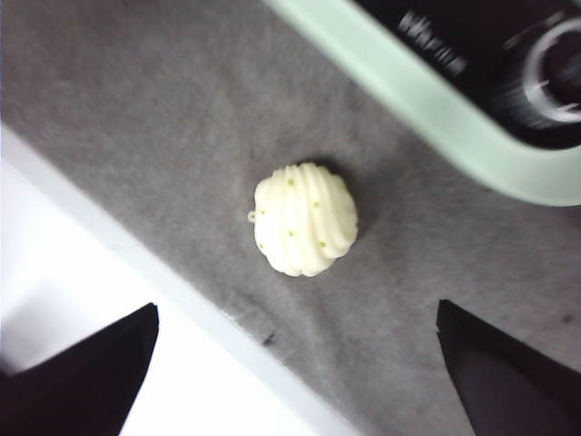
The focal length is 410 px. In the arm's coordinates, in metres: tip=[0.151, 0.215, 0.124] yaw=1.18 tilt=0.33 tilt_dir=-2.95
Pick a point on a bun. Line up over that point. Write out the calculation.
Bun: at (306, 219)
Going straight down, the gripper lands at: (328, 261)
Offset right in the picture ~ -0.011 m
Offset up in the picture ~ 0.021 m
Picture right, in the arm's axes = (cos(yaw), sin(yaw)) = (cos(1.18), sin(1.18)) = (0.381, 0.925)
Picture up, in the arm's axes = (-sin(yaw), cos(yaw)) = (-0.925, 0.381)
Move = offset right * picture right + offset up * picture up = -0.011 * (0.381, 0.925) + 0.021 * (-0.925, 0.381) = (-0.024, -0.002) m
Goal = tip + move = (0.151, 0.215) + (-0.024, -0.002) = (0.127, 0.213) m
Length of the move = sqrt((-0.024)**2 + (-0.002)**2) = 0.024 m
Lined up already (within 0.02 m)? 0.024 >= 0.02, so no
